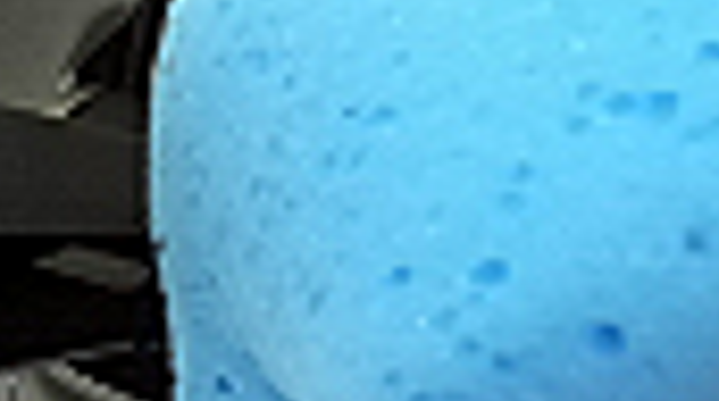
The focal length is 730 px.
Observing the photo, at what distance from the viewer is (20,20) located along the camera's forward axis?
18.70 inches

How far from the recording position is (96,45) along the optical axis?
1.409 ft

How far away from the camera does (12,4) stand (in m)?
0.478

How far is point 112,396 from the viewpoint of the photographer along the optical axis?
41.4 cm

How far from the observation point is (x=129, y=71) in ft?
1.465
